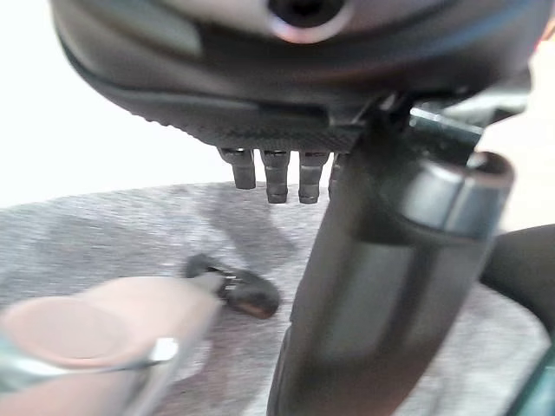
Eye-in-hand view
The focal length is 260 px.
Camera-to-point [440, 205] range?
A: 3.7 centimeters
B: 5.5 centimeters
B
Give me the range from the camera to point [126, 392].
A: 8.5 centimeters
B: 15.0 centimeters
B
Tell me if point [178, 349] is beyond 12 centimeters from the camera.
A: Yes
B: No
A
